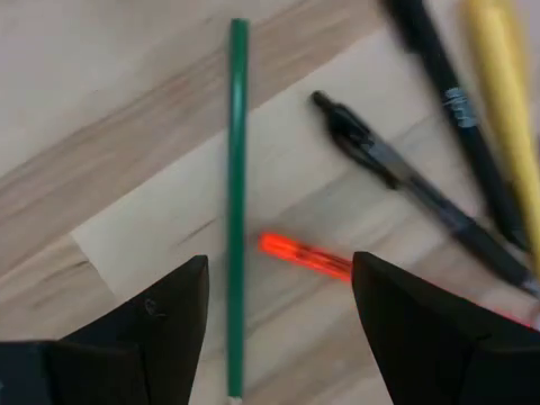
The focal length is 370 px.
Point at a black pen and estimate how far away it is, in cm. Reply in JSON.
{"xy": [414, 189], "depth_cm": 15.6}
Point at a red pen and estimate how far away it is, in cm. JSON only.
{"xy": [304, 258], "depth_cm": 15.4}
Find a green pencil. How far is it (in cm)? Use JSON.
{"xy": [236, 203], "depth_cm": 15.2}
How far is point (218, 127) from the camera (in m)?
0.150
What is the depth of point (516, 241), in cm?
16.0
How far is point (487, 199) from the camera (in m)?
0.158
